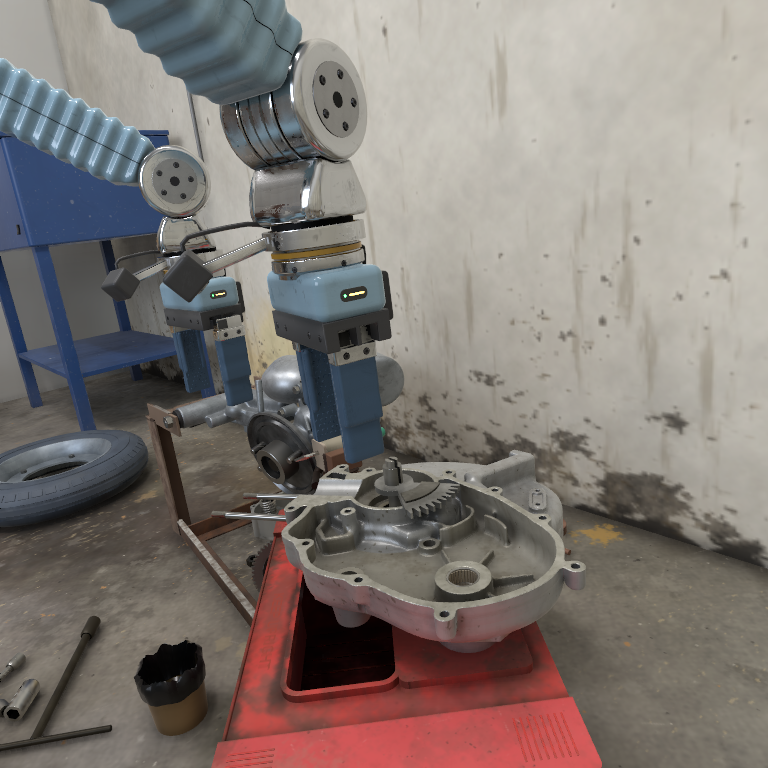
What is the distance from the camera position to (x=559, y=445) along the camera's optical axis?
1.094 m

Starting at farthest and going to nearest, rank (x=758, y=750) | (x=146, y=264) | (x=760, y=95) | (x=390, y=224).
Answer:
(x=146, y=264), (x=390, y=224), (x=760, y=95), (x=758, y=750)

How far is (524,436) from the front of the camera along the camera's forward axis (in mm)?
1149

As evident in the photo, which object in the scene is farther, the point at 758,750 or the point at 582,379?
the point at 582,379

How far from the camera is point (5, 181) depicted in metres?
1.610

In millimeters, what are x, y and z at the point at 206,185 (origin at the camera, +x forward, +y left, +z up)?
(607, 180, 201)

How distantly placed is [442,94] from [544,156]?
0.246m

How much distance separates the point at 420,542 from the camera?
59.1 cm

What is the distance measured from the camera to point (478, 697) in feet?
1.528

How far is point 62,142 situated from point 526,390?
0.826m

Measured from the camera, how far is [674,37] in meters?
0.782

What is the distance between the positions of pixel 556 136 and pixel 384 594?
772 millimetres

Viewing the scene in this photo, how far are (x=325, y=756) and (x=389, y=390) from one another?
0.778 metres

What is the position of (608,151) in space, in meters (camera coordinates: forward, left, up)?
(0.885, -0.331, 0.343)

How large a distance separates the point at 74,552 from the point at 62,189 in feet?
3.340

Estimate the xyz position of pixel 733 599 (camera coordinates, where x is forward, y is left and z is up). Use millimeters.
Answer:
(821, -479, -295)

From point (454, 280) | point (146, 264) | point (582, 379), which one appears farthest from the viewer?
point (146, 264)

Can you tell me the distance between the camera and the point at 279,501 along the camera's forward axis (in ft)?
3.979

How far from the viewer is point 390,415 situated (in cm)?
144.1

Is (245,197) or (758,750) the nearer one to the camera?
(758,750)

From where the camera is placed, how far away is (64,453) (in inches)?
61.57

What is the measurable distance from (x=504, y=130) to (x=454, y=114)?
11.6 centimetres

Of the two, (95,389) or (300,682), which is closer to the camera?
(300,682)
